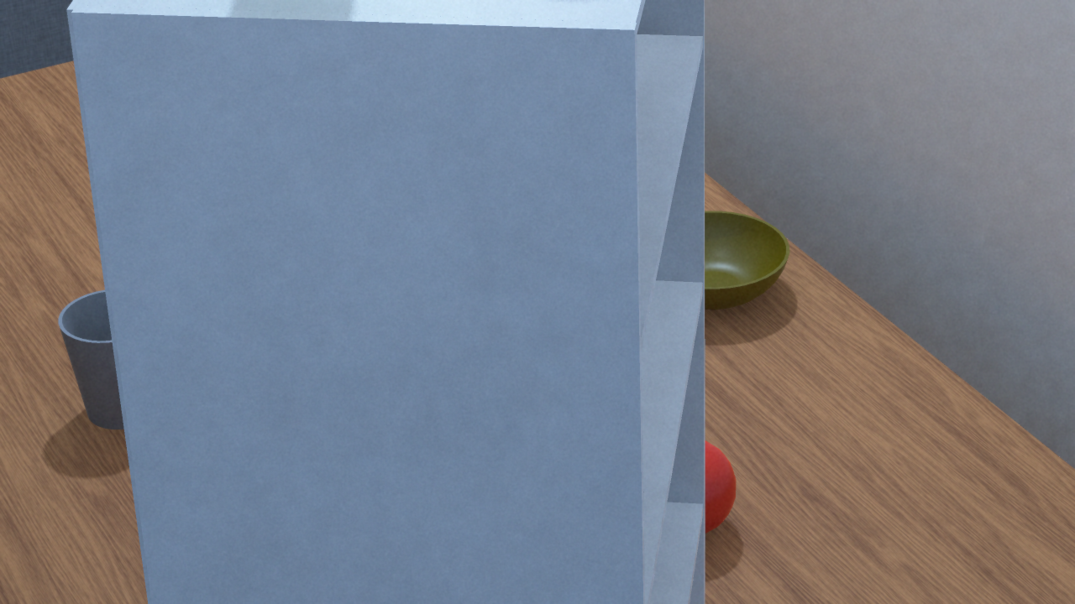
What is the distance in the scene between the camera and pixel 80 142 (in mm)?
2581

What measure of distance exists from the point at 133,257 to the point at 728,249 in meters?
1.116

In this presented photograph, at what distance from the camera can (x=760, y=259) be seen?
7.596 ft

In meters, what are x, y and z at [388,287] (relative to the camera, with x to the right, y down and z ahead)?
(-0.071, -0.007, 1.267)

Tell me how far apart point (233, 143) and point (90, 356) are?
2.943 ft

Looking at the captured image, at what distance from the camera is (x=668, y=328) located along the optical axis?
160.2 cm

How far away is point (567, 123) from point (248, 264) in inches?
6.95

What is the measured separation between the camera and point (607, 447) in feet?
4.258

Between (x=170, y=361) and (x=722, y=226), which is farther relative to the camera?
(x=722, y=226)

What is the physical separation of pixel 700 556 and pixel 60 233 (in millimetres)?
894

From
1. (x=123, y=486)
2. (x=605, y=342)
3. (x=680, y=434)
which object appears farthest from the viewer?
(x=123, y=486)

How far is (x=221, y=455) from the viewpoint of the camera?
1.334 meters

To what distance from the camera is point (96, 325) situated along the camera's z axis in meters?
2.165

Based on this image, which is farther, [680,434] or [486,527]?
[680,434]

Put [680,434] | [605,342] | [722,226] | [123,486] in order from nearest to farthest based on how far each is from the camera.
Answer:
[605,342], [680,434], [123,486], [722,226]

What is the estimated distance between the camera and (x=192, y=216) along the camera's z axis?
1262 millimetres

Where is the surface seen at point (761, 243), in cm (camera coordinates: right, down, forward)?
(19.5, -5.1, 232.0)

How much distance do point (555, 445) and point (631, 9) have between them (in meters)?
0.230

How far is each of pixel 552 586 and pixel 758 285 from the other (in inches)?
36.30

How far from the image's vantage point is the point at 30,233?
243.0 centimetres

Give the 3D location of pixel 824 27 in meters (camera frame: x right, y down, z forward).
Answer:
(0.265, -0.254, 2.457)

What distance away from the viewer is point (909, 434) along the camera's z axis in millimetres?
2105
